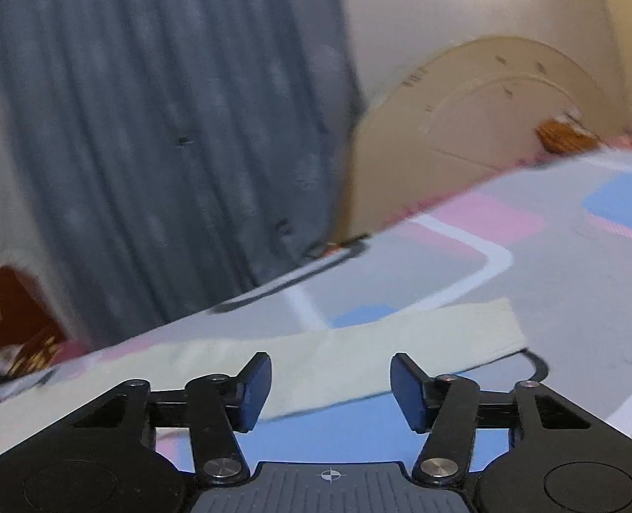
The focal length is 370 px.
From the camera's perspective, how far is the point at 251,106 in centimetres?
112.5

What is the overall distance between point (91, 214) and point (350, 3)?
120.2cm

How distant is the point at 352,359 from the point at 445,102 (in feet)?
4.109

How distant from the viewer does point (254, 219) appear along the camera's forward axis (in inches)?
48.61

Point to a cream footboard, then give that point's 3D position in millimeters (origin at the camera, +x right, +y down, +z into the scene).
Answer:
(479, 128), at (652, -526, 1318)

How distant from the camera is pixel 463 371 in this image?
0.269 m

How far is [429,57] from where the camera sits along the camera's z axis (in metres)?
1.210

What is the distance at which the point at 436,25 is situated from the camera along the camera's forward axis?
46.73 inches

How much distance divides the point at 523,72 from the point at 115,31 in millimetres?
1616

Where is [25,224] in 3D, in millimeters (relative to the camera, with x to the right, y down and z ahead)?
(-1191, -145, 1156)

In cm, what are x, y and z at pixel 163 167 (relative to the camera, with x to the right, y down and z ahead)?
(-53.4, -31.3, 118.5)

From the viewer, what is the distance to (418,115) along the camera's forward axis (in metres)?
1.269

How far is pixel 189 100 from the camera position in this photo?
110.1 centimetres

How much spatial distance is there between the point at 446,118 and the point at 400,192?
0.351 metres

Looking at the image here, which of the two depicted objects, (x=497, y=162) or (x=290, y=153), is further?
(x=497, y=162)

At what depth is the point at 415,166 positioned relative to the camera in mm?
1329

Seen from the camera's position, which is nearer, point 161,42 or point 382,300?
point 382,300
